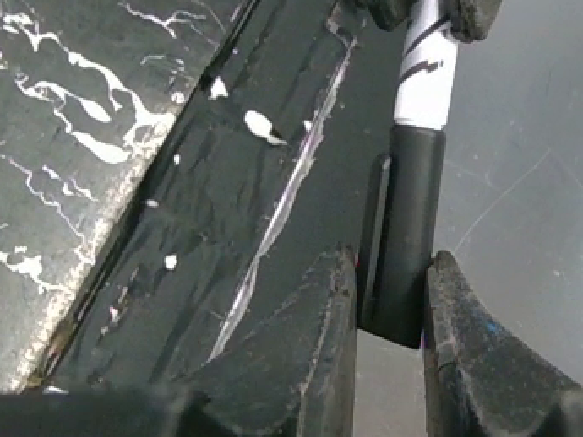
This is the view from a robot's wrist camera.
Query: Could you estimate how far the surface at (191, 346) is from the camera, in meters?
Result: 0.371 m or so.
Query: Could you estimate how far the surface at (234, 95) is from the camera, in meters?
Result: 0.402 m or so.
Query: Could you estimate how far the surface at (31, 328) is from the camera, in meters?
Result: 0.337 m or so.
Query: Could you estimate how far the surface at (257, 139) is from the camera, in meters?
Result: 0.405 m or so.
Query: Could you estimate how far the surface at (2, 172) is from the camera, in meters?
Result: 0.340 m or so.
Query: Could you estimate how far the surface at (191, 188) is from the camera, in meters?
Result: 0.383 m or so.
